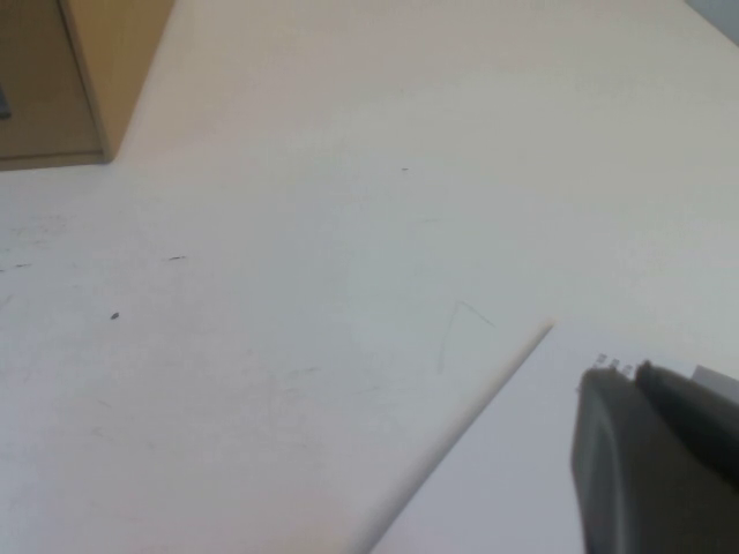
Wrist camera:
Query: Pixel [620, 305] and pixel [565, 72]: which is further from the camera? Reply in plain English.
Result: Out of pixel [620, 305] and pixel [565, 72], the one further from the camera is pixel [565, 72].
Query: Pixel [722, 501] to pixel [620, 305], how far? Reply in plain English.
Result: The actual distance between pixel [722, 501] and pixel [620, 305] is close to 256 millimetres.
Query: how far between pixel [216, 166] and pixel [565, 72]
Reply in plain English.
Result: Measured in 3D, the distance from pixel [216, 166] to pixel [565, 72] is 256 millimetres.
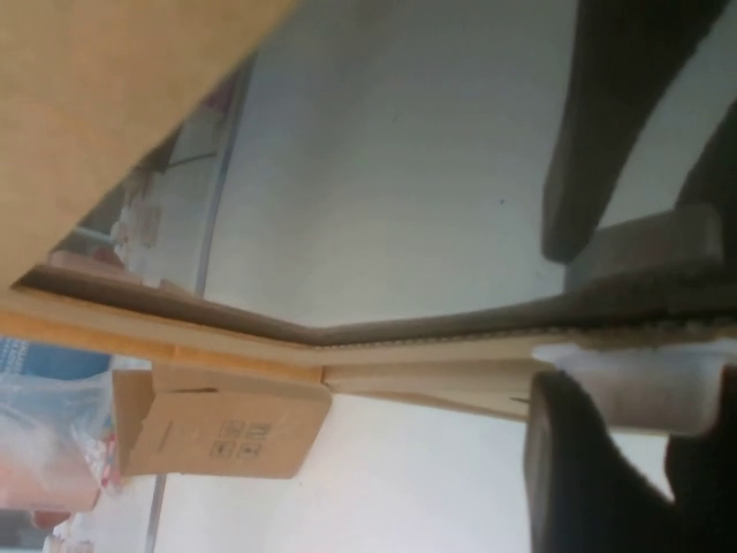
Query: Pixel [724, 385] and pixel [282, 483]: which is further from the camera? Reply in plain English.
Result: Out of pixel [724, 385] and pixel [282, 483], the one further from the camera is pixel [282, 483].
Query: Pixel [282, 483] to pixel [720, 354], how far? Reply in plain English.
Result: The actual distance between pixel [282, 483] and pixel [720, 354] is close to 508 millimetres.
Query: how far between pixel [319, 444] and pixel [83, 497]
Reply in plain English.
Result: Measured in 3D, the distance from pixel [319, 444] to pixel [83, 497] is 658 millimetres.
